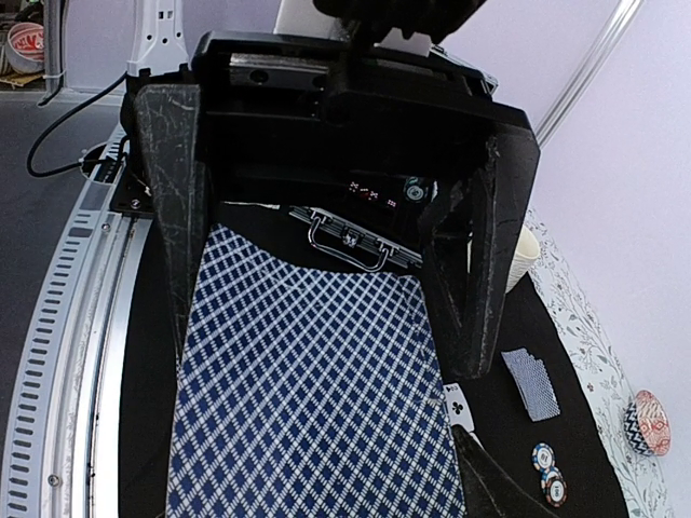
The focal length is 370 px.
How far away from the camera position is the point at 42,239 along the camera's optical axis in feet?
1.031

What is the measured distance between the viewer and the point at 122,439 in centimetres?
23.7

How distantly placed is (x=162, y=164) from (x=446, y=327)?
0.327ft

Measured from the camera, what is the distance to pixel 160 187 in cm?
8.0

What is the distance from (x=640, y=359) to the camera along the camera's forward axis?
506 millimetres

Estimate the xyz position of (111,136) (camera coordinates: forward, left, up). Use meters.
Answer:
(0.454, 0.354, 0.181)

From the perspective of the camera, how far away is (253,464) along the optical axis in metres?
0.052

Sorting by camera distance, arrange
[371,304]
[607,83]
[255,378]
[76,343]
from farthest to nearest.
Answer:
[607,83], [76,343], [371,304], [255,378]

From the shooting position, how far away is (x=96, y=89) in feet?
1.678

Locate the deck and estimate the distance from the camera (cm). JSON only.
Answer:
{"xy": [308, 378], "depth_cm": 7.1}

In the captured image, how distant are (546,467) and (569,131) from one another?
0.698 meters

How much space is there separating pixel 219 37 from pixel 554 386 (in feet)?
1.795

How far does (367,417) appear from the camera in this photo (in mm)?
69

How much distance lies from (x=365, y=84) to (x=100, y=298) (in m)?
0.339

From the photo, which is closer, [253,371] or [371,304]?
[253,371]

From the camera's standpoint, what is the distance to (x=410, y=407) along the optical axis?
74 millimetres

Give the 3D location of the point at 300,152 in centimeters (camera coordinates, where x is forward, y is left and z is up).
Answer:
(11.9, 1.6, 3.5)

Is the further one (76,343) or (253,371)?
(76,343)
